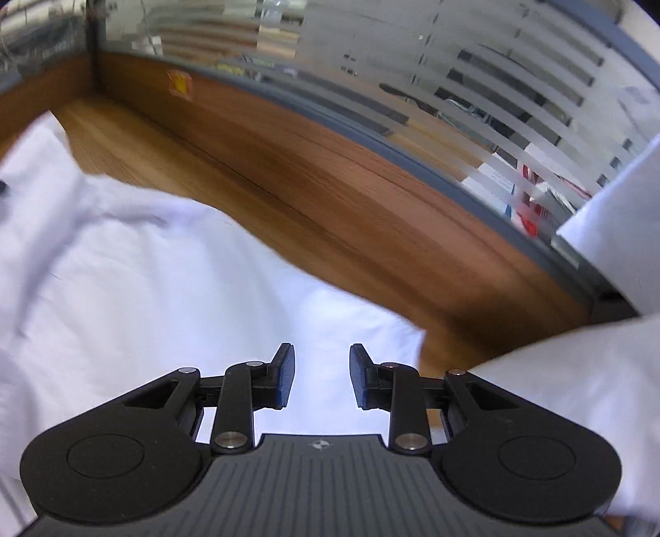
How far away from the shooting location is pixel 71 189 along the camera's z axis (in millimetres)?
311

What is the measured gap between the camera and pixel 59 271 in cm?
27.0

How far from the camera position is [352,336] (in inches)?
11.13

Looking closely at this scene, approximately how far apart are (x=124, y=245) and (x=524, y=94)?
0.417m

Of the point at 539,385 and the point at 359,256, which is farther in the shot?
the point at 359,256

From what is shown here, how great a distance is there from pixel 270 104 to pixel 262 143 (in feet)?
0.180

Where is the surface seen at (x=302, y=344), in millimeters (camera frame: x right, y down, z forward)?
(-14, 55, 271)

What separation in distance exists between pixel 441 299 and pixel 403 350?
2.88 inches

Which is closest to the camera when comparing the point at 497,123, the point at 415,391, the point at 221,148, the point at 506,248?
the point at 415,391

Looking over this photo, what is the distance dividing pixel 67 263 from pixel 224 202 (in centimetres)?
22.3

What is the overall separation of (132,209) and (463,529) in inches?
16.01

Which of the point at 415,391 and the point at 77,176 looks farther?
the point at 77,176

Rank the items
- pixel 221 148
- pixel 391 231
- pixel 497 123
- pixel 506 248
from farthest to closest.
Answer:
1. pixel 221 148
2. pixel 391 231
3. pixel 506 248
4. pixel 497 123

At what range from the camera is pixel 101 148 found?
0.436 metres

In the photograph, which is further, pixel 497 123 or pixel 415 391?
pixel 497 123

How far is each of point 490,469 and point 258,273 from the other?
0.921ft

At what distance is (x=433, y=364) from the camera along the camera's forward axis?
11.68 inches

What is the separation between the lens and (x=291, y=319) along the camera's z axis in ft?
0.923

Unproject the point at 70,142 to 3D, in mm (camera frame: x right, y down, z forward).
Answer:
(-518, -292, 439)

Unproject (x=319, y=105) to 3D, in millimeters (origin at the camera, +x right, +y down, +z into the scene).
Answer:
(1, -187, 288)

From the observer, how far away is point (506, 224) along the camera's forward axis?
0.761 feet

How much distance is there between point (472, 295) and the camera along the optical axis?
0.288 meters

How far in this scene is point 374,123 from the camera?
26.3 centimetres
